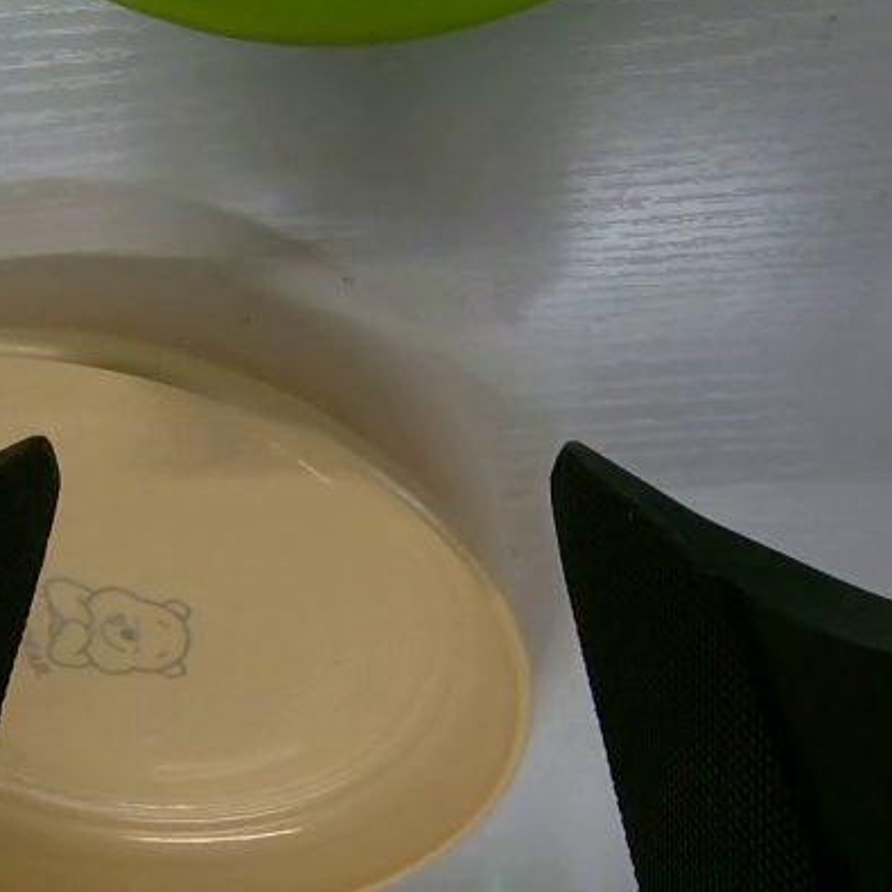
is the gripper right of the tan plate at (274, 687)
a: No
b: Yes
b
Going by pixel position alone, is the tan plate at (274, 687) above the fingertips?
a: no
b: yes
a
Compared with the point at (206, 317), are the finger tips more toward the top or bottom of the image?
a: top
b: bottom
b
